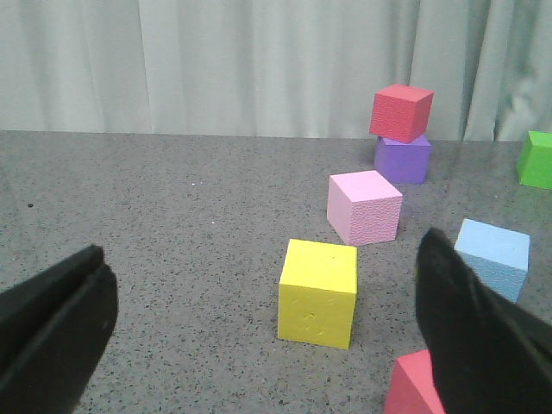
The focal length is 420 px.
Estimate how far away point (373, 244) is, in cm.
47.9
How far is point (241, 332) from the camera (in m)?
0.36
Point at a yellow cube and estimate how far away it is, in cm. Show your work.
Location: (316, 295)
Opposite edges: (310, 342), (324, 243)
Span in the image = sqrt((324 - 310)^2 + (342 - 243)^2) = 100 px
Actual span: about 8.3 cm
Distance = focal length * actual span / span in the image = 420 * 8.3 / 100 = 34.9 cm
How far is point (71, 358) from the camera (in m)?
0.08
